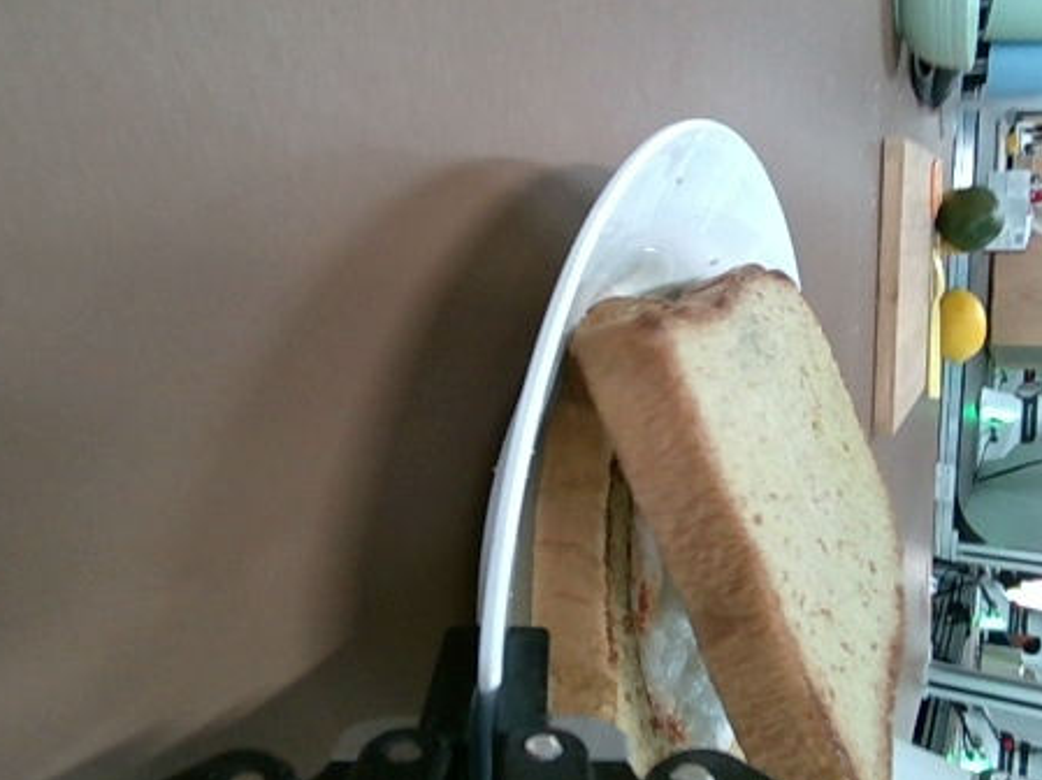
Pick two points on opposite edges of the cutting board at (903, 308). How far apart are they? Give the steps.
Real span ≈ 24.1 cm
Edges: (897, 429), (912, 141)
Span in the image = √((912 − 897)² + (429 − 141)²) = 288 px
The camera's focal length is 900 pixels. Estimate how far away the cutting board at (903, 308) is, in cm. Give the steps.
Depth = focal length × real span ÷ span in the image = 900 × 24.1 ÷ 288 = 75.3 cm
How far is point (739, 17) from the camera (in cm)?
35.2
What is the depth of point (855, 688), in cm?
17.7
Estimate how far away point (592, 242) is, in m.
0.16
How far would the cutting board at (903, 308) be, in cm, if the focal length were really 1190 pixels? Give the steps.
Depth = focal length × real span ÷ span in the image = 1190 × 24.1 ÷ 288 = 99.6 cm
